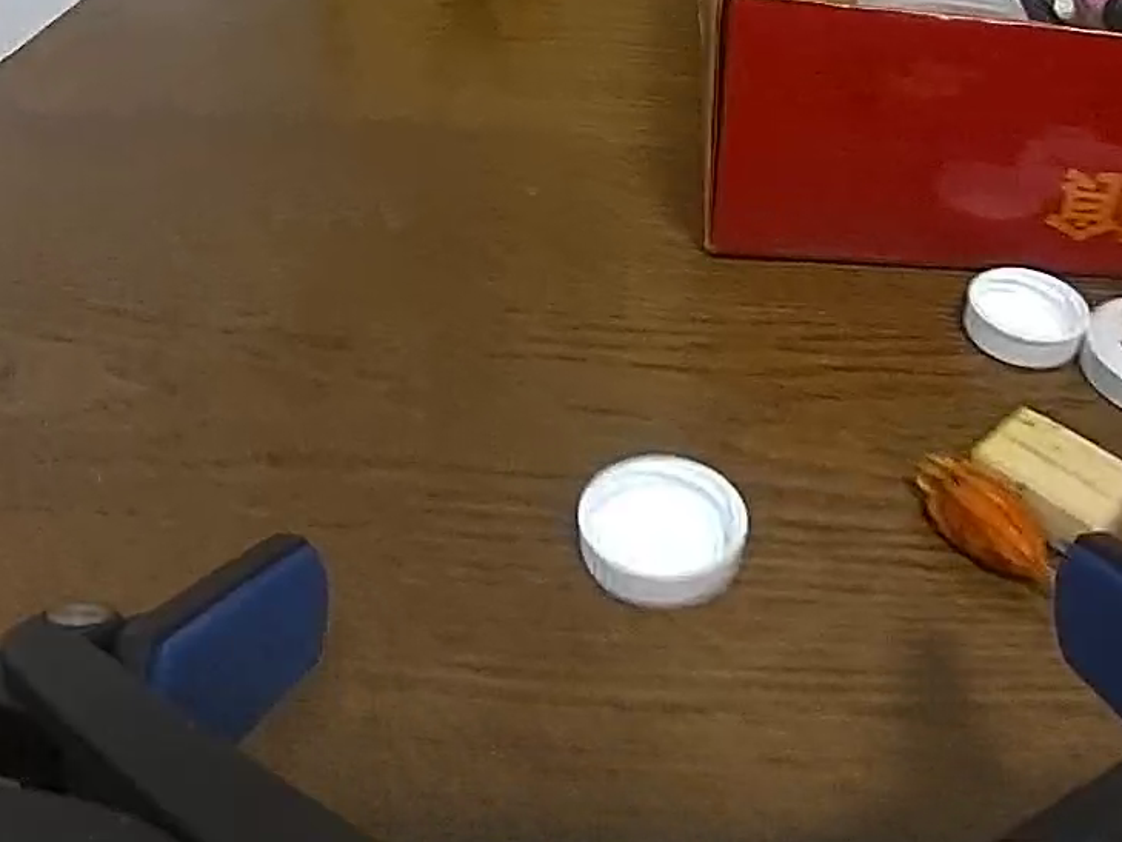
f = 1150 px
0.01 meters wide hole, the white cap at [664, 521] pass or not
A) No B) Yes
A
